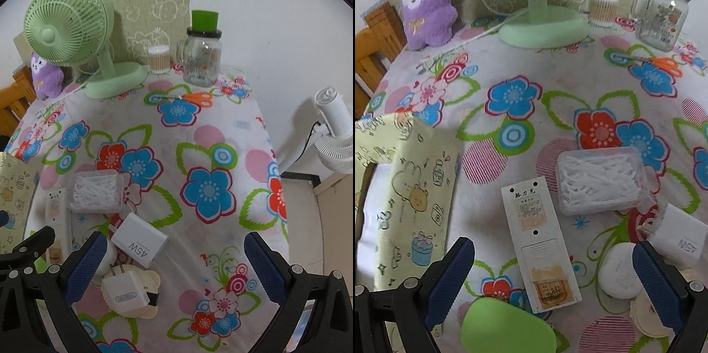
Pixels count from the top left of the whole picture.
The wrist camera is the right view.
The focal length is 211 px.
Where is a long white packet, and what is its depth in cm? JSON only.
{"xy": [540, 247], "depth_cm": 17.5}
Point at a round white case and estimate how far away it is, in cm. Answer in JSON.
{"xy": [618, 273], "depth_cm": 17.0}
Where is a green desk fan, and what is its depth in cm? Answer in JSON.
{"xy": [536, 4], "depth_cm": 27.1}
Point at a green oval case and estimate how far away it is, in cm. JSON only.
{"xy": [507, 336], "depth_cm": 15.1}
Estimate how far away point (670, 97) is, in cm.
26.4
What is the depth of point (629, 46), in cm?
31.1
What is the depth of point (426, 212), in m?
0.156
